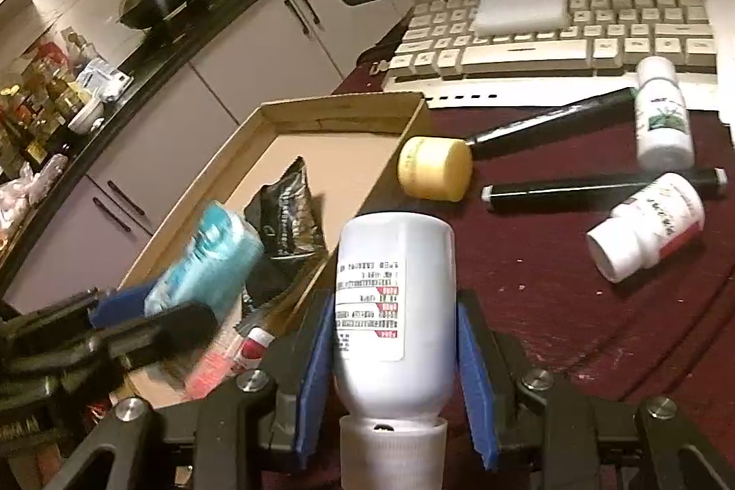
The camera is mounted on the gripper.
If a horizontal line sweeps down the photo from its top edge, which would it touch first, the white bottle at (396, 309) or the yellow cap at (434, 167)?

the yellow cap

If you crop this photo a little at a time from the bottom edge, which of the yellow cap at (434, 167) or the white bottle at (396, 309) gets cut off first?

the white bottle

